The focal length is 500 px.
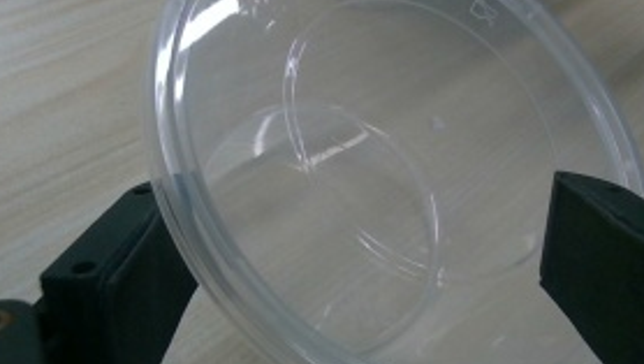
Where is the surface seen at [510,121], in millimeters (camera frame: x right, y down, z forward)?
(85, -27, 223)

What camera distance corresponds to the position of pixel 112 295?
0.223 ft

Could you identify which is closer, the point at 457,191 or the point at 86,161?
the point at 86,161

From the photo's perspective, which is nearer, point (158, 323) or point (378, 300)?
point (158, 323)

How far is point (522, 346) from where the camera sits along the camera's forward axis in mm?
168

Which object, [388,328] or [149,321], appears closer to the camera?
[149,321]

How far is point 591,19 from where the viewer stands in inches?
11.12

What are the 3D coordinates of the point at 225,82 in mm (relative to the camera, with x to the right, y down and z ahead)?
(-37, -38, 192)

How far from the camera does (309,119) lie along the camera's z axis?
0.197 meters

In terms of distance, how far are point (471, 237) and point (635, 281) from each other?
0.114m

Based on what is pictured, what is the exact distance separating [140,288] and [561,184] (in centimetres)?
7.5

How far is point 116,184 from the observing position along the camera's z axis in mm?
167

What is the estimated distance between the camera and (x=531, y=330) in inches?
6.76

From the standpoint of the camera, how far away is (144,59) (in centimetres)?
19.6

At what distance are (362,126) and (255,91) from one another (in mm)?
44

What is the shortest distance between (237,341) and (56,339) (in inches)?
3.43

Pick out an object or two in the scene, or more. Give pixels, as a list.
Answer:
- clear plastic bowl (397, 172)

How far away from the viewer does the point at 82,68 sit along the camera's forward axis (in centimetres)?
18.8
